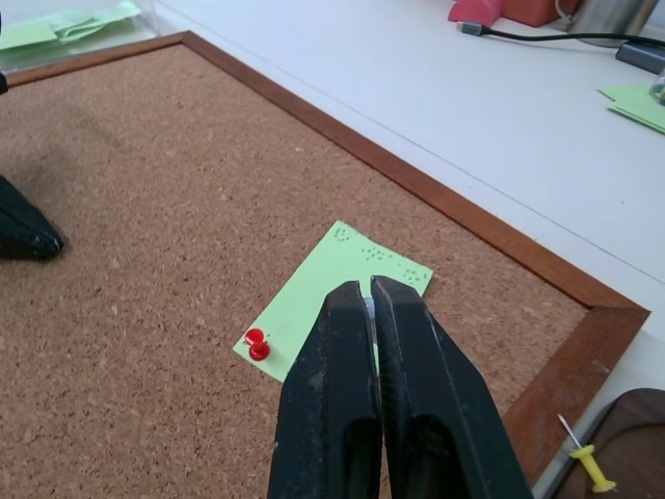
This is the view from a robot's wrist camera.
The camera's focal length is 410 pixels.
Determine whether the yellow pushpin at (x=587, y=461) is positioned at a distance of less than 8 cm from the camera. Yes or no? no
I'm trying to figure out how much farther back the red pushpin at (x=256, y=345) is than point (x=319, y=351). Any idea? 7.6 cm
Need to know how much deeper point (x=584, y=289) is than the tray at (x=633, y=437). 4.0 cm
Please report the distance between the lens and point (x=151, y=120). 25.7 cm
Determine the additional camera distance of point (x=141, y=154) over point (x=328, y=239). 3.8 cm
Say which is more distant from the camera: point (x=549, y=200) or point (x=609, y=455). point (x=549, y=200)
